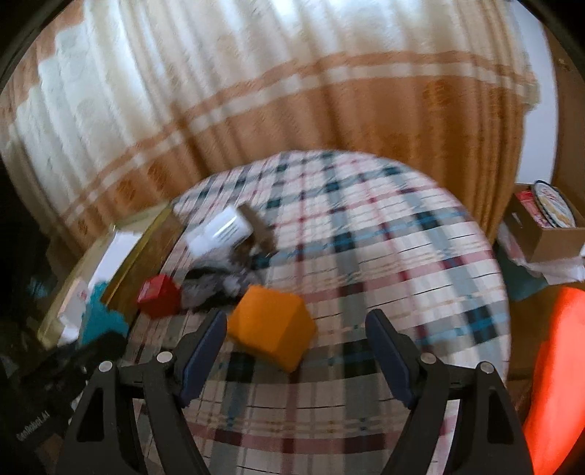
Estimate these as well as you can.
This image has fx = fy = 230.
pixel [469, 167] z distance from camera ... 419 mm.
pixel [370, 222] camera range ... 206 mm.
pixel [157, 317]/pixel [472, 323] farther from lens ... Pixel [157, 317].
further back: pixel [319, 366] or pixel [333, 408] ... Pixel [319, 366].
measured depth of pixel [353, 186] ... 262 mm.
d(pixel [319, 366], pixel [333, 408]) ... 30 mm.
pixel [370, 222] → pixel [472, 323] length ... 133 mm.
